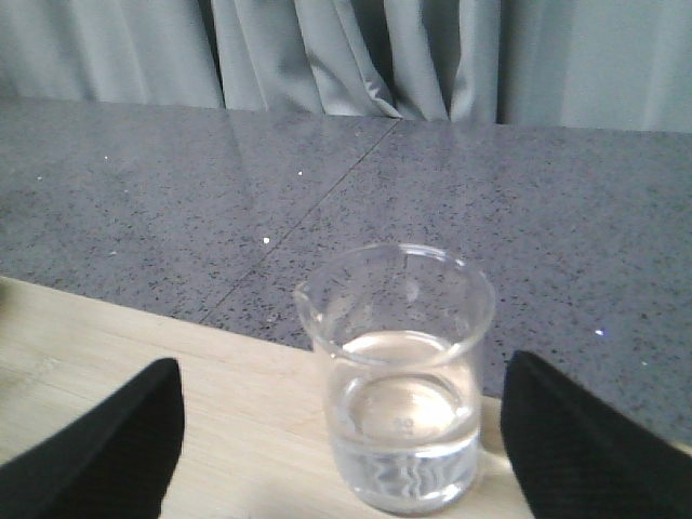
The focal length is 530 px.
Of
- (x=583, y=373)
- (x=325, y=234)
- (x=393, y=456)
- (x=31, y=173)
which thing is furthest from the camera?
(x=31, y=173)

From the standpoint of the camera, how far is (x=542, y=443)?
0.10 m

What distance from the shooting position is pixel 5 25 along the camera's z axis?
0.64m

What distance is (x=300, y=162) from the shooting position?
424 mm

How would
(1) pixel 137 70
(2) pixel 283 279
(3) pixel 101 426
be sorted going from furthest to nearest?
(1) pixel 137 70 → (2) pixel 283 279 → (3) pixel 101 426

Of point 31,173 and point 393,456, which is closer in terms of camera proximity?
point 393,456

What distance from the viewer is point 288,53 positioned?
20.26 inches

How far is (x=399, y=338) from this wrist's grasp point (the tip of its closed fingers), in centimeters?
1.8

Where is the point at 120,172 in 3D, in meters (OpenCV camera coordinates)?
(-0.189, -0.062, 0.438)

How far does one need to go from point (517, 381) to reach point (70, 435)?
0.08 meters

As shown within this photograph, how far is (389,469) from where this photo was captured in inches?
5.57

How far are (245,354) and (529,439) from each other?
5.18 inches

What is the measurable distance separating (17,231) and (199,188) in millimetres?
122

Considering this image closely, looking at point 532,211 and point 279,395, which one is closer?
point 279,395

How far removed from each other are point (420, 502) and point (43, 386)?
14.9 cm

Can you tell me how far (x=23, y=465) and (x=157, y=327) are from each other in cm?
16.0

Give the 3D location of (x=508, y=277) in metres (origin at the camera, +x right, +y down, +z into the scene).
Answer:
(0.081, 0.015, 0.270)

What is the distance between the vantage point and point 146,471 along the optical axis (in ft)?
0.31

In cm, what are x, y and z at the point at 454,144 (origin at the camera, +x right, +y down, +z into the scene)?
(8.5, -8.4, 43.1)

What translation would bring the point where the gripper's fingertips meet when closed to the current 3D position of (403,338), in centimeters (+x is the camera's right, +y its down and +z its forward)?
(1.2, -1.0, 1.1)

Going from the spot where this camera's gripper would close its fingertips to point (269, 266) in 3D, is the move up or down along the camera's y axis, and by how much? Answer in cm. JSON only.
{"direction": "up", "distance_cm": 2.1}

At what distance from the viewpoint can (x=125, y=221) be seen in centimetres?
36.1

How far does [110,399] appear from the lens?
9.3cm

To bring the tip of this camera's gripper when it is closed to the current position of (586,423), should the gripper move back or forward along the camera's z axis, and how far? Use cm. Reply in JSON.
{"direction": "back", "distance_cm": 3.4}

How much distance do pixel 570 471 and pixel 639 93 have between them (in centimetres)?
41.9

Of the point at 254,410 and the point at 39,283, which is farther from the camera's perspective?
the point at 39,283

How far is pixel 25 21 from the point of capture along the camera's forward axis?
622mm
